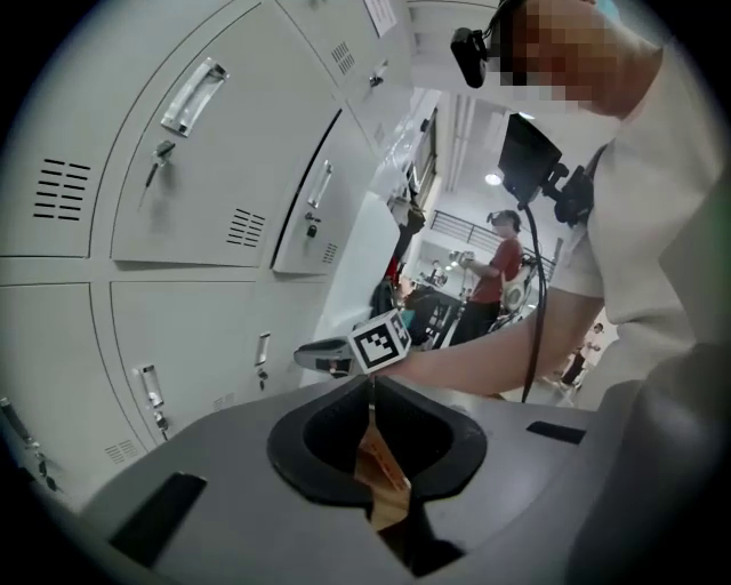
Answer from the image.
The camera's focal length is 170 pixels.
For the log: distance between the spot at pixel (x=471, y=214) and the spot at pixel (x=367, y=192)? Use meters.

6.09 metres

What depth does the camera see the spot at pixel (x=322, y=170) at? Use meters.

0.33 metres

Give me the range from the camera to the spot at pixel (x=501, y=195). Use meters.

4.40 metres

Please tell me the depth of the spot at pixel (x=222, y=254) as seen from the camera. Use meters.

0.24 metres

